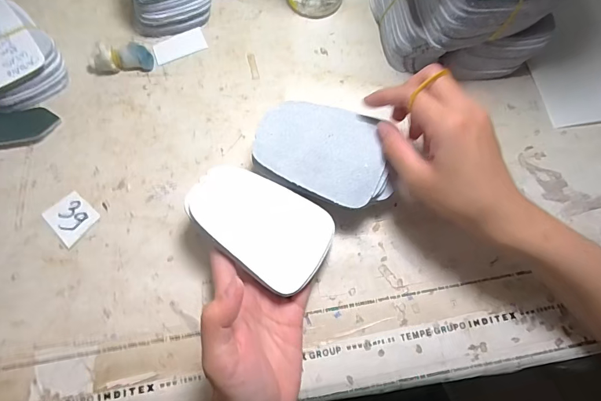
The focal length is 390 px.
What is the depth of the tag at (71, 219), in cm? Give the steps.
Edge pixels: (54, 232), (87, 201)
True size ≈ 3.8 cm
Size in pixels = √((87 - 54)² + (232 - 201)²) = 45 px
Distance from the camera = focal length · true size / size in pixels = 390 · 3.8 / 45 = 32.9 cm
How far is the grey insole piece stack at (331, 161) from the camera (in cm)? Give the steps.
Edge pixels: (251, 150), (393, 189)
True size ≈ 11.8 cm
Size in pixels = √((393 - 251)² + (189 - 150)²) = 147 px
Distance from the camera = focal length · true size / size in pixels = 390 · 11.8 / 147 = 31.3 cm
